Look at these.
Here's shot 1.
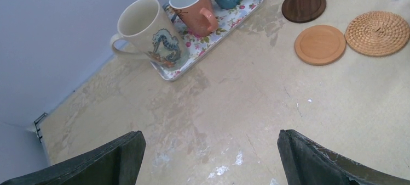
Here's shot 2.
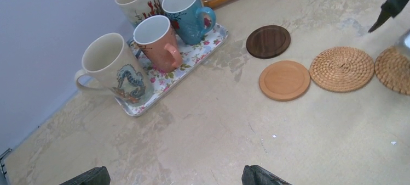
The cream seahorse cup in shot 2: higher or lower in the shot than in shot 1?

lower

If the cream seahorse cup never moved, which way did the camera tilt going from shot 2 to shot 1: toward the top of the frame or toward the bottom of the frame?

toward the bottom of the frame

